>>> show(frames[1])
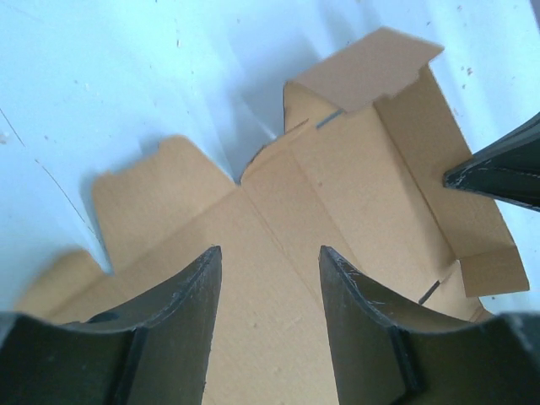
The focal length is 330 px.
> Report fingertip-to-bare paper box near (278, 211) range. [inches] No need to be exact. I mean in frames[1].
3 inches.
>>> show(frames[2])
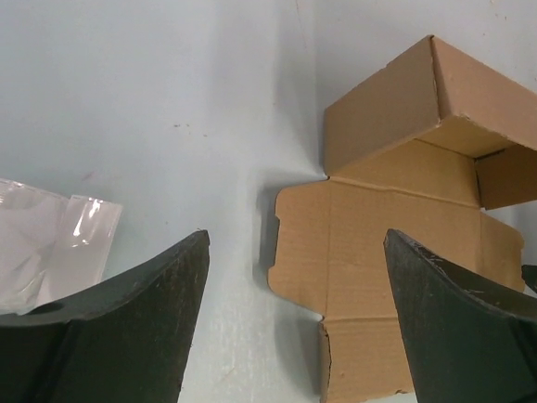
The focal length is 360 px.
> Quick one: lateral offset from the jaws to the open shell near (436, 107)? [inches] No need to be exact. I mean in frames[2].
Right by 2 inches.
